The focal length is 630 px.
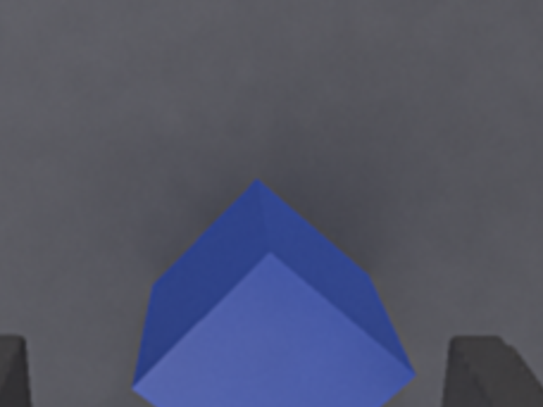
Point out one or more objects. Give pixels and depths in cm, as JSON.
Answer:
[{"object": "block", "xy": [267, 341], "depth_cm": 8.7}]

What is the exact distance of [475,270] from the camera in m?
0.12

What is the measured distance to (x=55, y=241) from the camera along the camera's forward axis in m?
0.11

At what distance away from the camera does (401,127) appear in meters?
0.11

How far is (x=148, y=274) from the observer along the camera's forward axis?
0.371 feet
